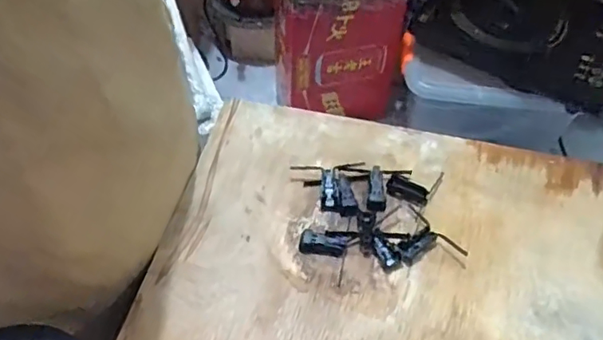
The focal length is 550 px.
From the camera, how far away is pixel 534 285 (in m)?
0.553

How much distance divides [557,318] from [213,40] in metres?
0.931

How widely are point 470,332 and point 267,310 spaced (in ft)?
0.639

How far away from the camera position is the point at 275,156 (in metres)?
0.652

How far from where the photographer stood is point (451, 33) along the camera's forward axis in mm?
974

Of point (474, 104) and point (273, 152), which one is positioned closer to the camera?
point (273, 152)

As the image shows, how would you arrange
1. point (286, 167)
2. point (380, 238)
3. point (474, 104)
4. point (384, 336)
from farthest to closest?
point (474, 104), point (286, 167), point (380, 238), point (384, 336)

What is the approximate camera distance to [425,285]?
553 millimetres

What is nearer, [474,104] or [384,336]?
[384,336]

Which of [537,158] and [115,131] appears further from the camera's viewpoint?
[537,158]

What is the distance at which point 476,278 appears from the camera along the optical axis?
556 mm

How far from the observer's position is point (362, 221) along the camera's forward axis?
1.937ft

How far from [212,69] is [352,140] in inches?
24.47

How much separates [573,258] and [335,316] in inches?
10.34

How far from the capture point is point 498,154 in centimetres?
66.5

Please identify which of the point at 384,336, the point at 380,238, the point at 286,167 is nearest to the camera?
the point at 384,336

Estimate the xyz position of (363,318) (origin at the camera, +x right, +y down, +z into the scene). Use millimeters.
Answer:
(59, 143, 528)

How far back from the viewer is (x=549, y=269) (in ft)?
1.858

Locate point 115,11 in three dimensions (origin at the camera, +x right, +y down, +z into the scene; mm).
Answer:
(-134, -114, 396)

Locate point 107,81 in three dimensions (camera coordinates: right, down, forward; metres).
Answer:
(-0.141, -0.064, 0.398)

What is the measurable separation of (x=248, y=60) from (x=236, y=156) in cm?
65.6

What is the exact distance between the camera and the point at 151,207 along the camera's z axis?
53.9cm

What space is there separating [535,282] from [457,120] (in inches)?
21.60
